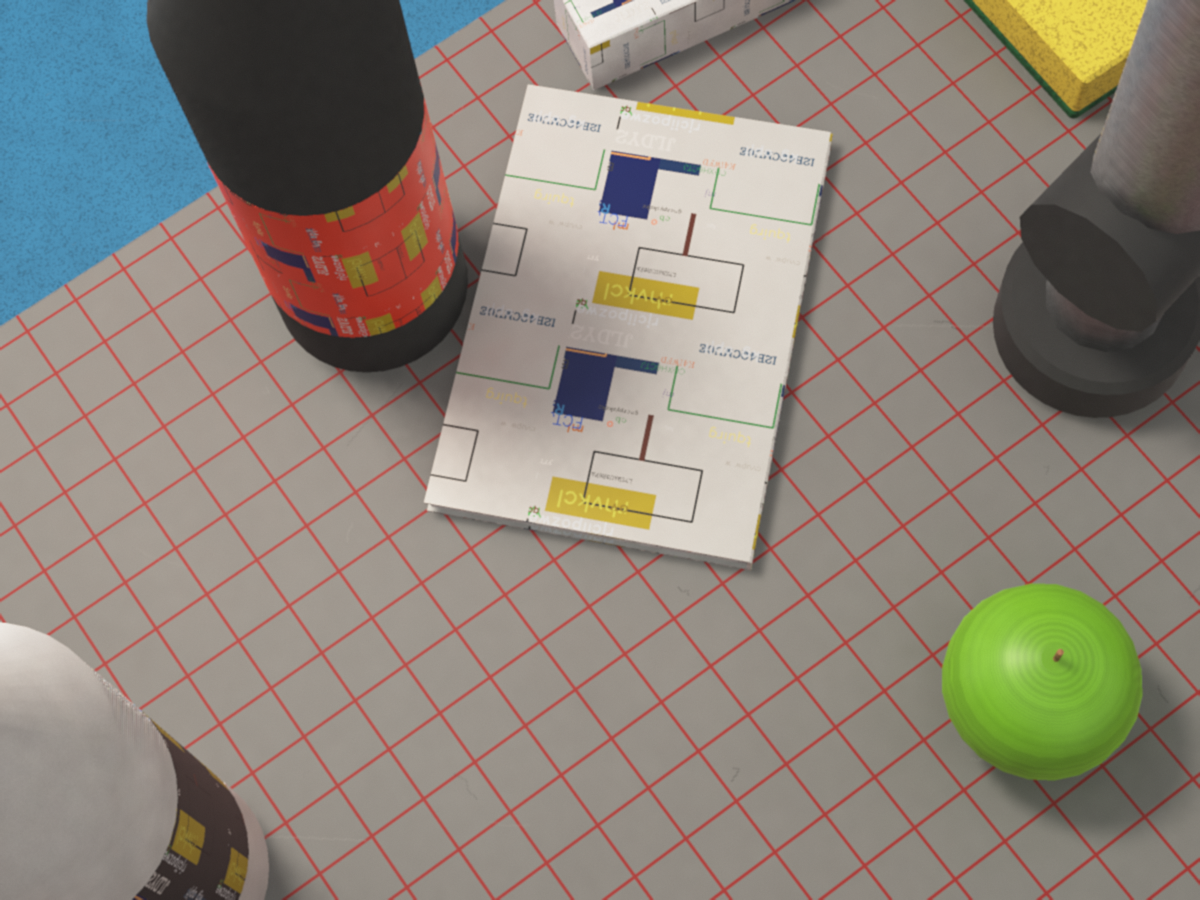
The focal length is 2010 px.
**Question:** Along the viewing direction, how far away is the book at <633, 327>? (in centimetres) Leave out the unit.
**Answer:** 89.6

**Question:** How far away does the spot at pixel <510, 396> sit from the point where this was shot? (in centimetres) Leave out the unit.
**Answer:** 88.7

**Question:** camera to the spot at pixel <463, 217> distance pls
(in centimetres) Leave out the unit.
**Answer:** 93.2

**Question:** What's the distance from my viewpoint to the spot at pixel <1123, 62>? (in centimetres) Leave out the unit.
**Answer:** 91.0

**Question:** I'd like the distance from the camera to the spot at pixel <642, 306>. (in centimetres) Leave out the unit.
**Answer:** 89.9

